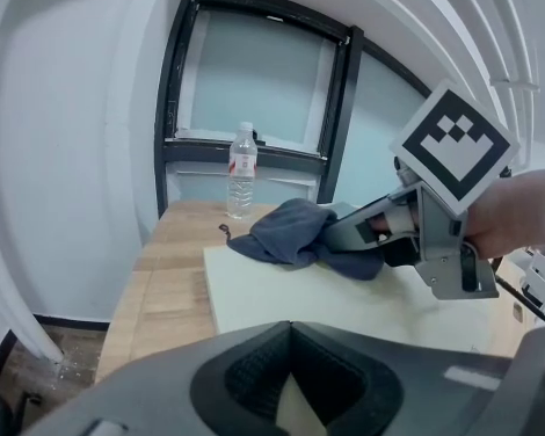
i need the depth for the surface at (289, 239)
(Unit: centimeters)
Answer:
17.6 centimeters.
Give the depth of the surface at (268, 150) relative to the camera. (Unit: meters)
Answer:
0.899 meters.
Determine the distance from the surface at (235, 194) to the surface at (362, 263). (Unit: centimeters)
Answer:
33.6 centimeters.
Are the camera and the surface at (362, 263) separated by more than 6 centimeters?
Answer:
Yes.
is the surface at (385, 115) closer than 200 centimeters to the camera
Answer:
Yes.
